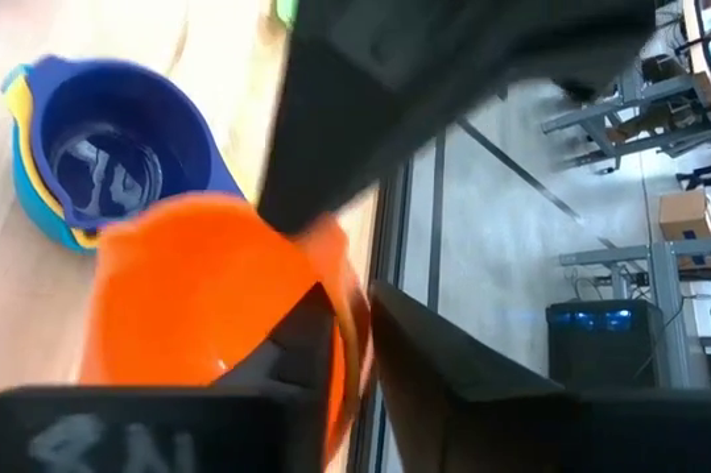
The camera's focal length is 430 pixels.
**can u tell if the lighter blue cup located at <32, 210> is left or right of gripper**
It's left for the lighter blue cup located at <32, 210>.

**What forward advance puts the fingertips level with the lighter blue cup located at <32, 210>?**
Still 75 millimetres.

